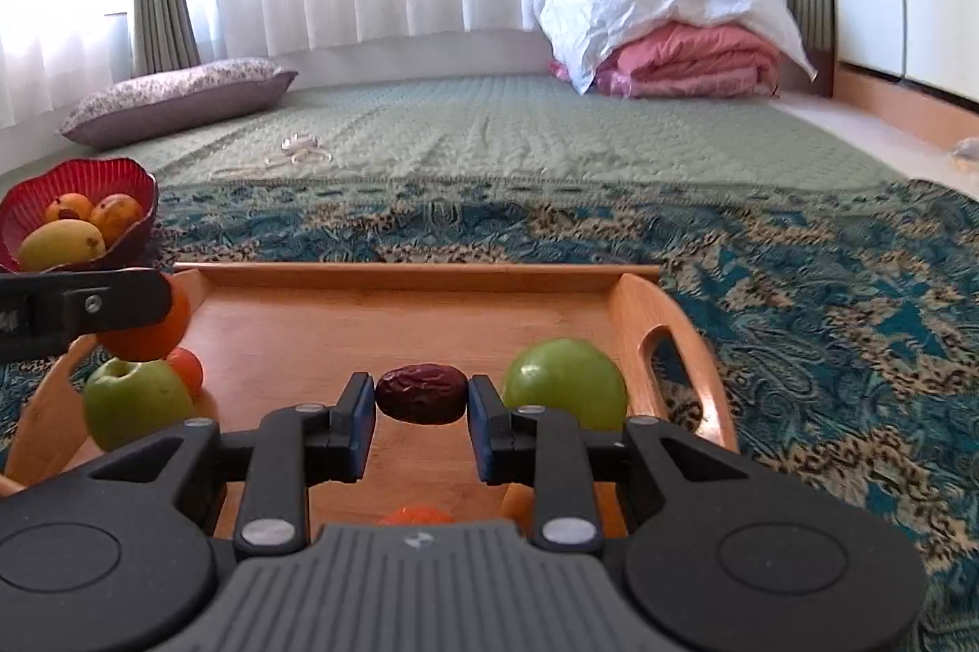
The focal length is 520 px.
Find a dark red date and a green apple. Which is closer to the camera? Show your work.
Dark red date: at (422, 394), depth ≈ 12.9 cm
Green apple: at (134, 404), depth ≈ 20.2 cm
Comparison: 12.9 < 20.2
Closer to the camera: dark red date
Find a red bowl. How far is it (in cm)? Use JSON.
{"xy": [117, 179], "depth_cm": 54.6}
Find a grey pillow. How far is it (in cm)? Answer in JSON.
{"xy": [179, 97], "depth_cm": 120.3}
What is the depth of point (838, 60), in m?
1.121
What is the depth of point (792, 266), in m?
0.360
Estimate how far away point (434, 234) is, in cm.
47.4
